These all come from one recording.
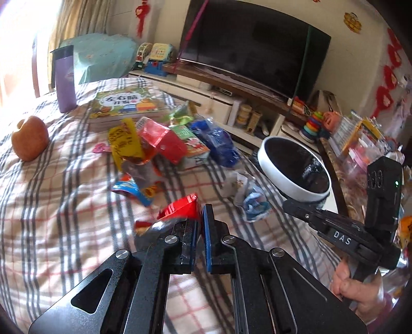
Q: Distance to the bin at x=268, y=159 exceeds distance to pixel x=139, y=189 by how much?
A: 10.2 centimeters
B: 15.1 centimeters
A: A: 10.2 centimeters
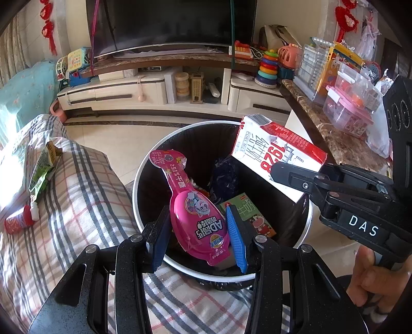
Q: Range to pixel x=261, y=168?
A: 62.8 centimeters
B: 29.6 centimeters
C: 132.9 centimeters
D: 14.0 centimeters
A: D: 14.0 centimeters
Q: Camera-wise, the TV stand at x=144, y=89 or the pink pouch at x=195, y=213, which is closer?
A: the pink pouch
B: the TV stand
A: A: the pink pouch
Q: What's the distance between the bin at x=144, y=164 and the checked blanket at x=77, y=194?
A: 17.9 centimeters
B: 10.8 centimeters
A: B: 10.8 centimeters
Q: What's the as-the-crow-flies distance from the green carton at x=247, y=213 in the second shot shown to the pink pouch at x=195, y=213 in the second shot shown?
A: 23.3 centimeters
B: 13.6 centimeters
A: B: 13.6 centimeters
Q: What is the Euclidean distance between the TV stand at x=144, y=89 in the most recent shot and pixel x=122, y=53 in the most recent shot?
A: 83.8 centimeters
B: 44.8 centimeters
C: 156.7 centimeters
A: B: 44.8 centimeters
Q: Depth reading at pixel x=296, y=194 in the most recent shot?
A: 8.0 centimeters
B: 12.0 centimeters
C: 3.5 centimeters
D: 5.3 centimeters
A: B: 12.0 centimeters
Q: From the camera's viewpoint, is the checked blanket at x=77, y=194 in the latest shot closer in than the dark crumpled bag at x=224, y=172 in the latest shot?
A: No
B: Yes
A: B: Yes
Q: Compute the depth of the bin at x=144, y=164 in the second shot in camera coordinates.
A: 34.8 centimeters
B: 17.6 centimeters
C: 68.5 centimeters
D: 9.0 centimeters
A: B: 17.6 centimeters
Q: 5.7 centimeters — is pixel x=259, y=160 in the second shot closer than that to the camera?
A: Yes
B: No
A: B: No
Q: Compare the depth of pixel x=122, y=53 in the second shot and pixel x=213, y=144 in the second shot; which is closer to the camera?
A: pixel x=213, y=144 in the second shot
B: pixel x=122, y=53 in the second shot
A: A: pixel x=213, y=144 in the second shot
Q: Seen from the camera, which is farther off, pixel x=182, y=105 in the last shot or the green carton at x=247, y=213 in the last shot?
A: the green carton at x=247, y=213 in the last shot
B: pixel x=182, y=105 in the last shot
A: B: pixel x=182, y=105 in the last shot
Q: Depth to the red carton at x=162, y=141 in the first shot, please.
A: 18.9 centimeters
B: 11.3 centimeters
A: A: 18.9 centimeters
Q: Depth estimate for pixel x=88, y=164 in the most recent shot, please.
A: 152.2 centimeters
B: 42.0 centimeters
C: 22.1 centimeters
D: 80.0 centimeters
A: C: 22.1 centimeters
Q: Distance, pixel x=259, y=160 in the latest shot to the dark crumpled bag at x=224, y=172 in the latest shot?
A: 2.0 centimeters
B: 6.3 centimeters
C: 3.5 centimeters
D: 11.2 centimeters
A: D: 11.2 centimeters
